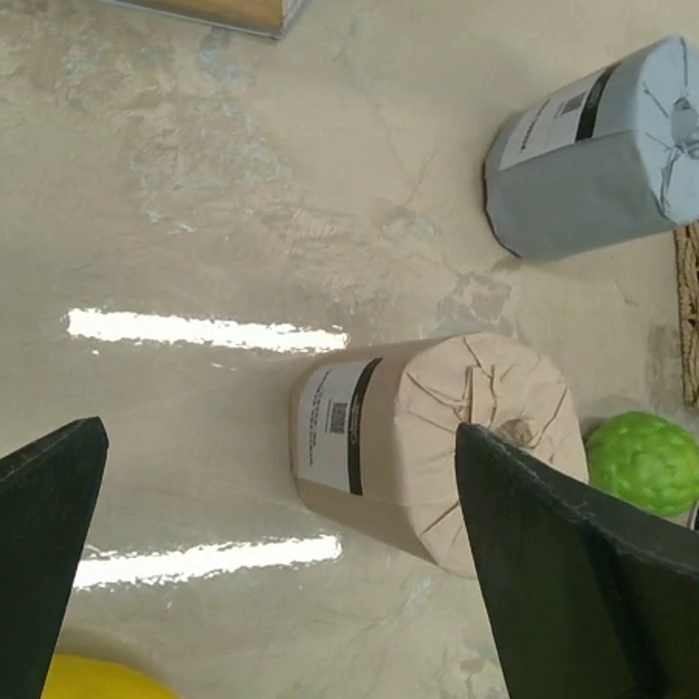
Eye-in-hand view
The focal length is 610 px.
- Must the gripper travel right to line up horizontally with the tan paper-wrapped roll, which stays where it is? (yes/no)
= Yes.
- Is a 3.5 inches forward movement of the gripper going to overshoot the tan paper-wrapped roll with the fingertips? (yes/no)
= Yes.
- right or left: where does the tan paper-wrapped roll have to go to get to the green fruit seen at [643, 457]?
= right
